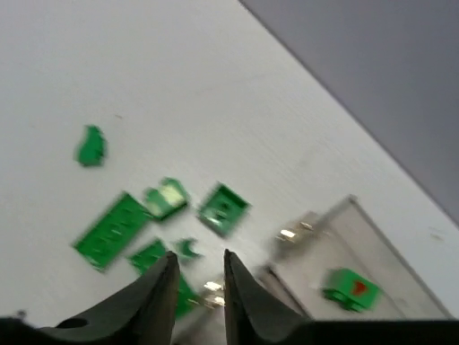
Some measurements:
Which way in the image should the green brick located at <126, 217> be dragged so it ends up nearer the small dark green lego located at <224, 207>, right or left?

right

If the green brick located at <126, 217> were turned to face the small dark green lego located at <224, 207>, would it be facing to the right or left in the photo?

right

